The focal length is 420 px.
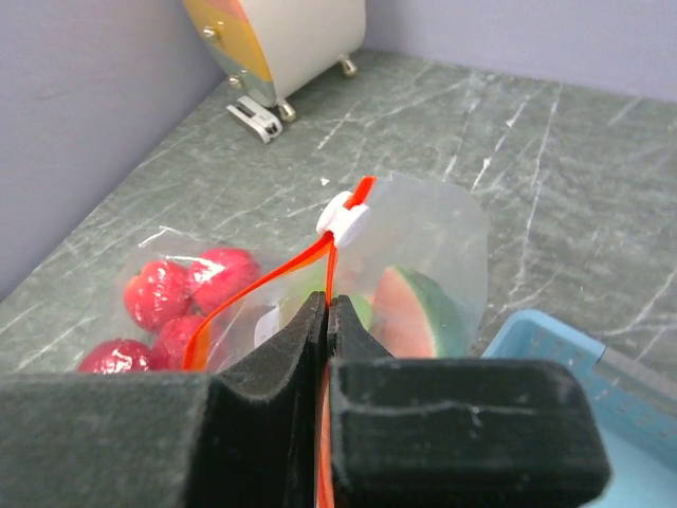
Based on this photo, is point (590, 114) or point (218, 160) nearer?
point (590, 114)

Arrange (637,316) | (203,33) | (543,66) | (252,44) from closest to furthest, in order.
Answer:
(637,316) < (252,44) < (543,66) < (203,33)

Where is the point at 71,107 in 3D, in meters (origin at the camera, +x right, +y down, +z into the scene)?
(-0.397, -0.207, 0.594)

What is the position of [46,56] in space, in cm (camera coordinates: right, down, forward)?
(-40.1, -25.9, 54.9)

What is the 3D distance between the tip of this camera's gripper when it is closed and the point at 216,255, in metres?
0.31

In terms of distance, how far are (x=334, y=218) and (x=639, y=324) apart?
0.37m

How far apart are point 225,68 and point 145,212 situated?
0.26 metres

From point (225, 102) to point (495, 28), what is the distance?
0.43 m

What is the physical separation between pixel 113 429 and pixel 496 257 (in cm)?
44.4

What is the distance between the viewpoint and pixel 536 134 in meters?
0.51

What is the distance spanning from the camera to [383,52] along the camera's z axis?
676 millimetres

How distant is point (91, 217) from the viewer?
2.072ft

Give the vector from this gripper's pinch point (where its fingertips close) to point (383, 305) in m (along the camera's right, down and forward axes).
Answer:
(0.017, 0.004, 0.011)

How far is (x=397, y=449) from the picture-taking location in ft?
0.10

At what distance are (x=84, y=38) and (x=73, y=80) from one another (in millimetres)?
60

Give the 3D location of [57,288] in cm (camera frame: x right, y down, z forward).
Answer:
(-39.9, 5.2, 56.8)

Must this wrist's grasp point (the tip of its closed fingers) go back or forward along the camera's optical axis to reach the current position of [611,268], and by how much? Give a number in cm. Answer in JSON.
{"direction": "forward", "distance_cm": 25.4}

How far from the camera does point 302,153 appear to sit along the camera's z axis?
1.946 ft

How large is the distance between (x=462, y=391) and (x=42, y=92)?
28.07 inches

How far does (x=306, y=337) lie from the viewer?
9.8 cm

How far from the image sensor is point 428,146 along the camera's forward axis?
0.54 meters

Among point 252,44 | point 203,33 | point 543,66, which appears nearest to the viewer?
point 252,44

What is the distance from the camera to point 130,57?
2.082 feet

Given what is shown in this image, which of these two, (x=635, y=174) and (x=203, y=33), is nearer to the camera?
(x=635, y=174)

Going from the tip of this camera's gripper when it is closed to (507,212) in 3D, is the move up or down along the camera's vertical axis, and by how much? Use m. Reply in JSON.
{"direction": "up", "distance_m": 0.060}

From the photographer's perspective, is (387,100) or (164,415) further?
(387,100)

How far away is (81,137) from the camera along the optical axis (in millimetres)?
620
